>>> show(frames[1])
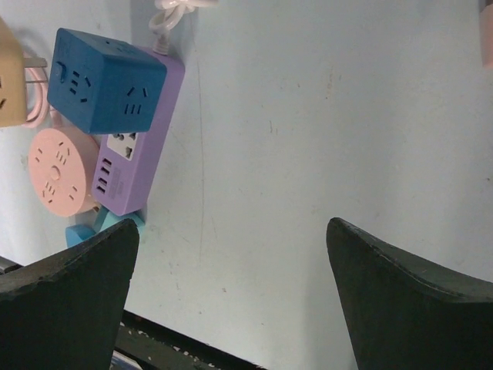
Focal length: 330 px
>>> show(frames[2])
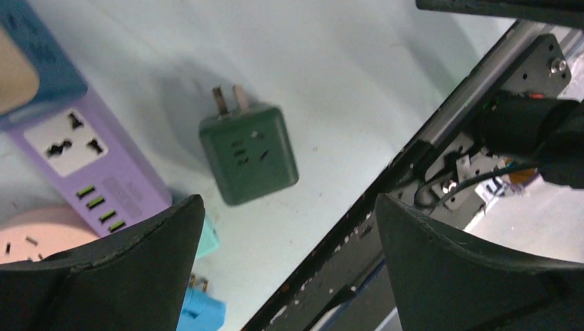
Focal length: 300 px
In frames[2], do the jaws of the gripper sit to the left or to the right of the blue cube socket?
right

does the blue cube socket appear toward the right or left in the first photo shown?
left

